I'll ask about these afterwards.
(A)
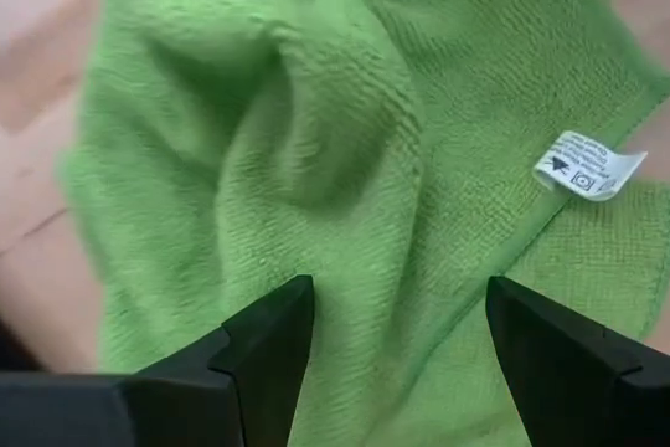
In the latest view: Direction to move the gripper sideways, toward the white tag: right.
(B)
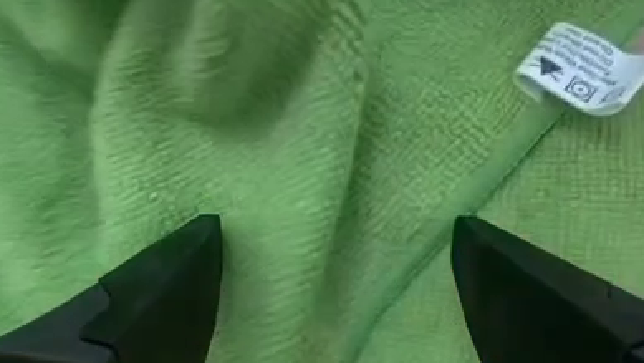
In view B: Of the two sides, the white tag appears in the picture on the right.
